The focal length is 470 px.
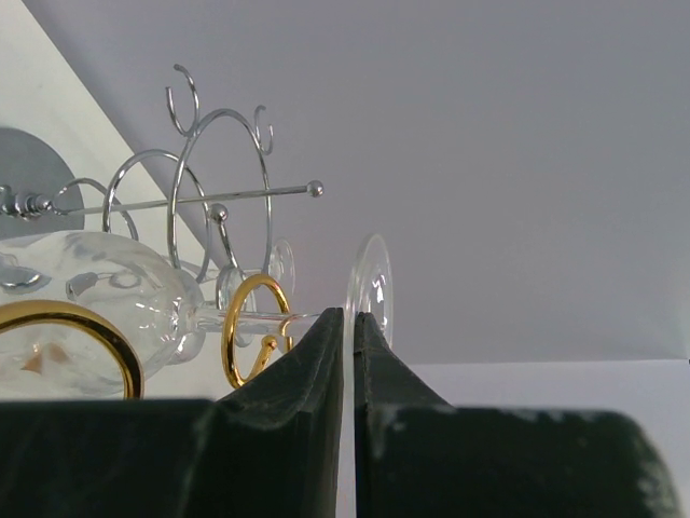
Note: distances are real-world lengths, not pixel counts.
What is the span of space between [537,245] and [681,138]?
0.247 m

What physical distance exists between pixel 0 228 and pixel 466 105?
0.484m

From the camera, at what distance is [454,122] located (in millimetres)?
557

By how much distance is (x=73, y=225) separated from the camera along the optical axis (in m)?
0.507

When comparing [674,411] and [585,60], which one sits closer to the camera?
[585,60]

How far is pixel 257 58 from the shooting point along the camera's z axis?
521 mm

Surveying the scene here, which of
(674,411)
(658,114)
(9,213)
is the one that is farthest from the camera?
(674,411)

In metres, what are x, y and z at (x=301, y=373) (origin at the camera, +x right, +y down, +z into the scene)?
(-0.008, 0.022, 0.091)

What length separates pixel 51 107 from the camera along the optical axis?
20.00 inches

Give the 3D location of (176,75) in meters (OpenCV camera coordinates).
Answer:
(-0.194, -0.212, 0.549)

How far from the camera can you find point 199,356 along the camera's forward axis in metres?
0.757

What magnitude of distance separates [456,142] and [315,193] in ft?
0.918

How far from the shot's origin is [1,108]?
1.480 feet

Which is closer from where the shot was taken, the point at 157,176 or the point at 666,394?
the point at 157,176

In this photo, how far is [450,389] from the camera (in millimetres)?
1094

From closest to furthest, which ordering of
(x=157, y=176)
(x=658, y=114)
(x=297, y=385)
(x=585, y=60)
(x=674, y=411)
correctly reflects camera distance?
(x=297, y=385) < (x=585, y=60) < (x=658, y=114) < (x=157, y=176) < (x=674, y=411)

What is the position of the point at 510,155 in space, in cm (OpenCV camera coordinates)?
(21.2, -13.1, 58.6)

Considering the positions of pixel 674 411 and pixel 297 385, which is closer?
pixel 297 385

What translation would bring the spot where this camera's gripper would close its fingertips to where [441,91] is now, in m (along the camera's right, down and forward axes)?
(0.108, -0.209, 0.376)

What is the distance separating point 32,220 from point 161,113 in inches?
8.32

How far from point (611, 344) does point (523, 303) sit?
0.278 metres

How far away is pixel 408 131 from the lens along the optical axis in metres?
0.576

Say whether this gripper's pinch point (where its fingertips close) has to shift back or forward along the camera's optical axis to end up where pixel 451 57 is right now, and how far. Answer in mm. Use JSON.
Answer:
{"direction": "forward", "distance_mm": 342}

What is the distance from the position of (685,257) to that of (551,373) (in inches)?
17.72

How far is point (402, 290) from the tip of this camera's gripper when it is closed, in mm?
732

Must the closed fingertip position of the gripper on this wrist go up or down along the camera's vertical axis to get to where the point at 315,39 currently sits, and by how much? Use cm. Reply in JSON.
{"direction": "up", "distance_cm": 25.0}

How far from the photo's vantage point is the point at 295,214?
2.379 ft
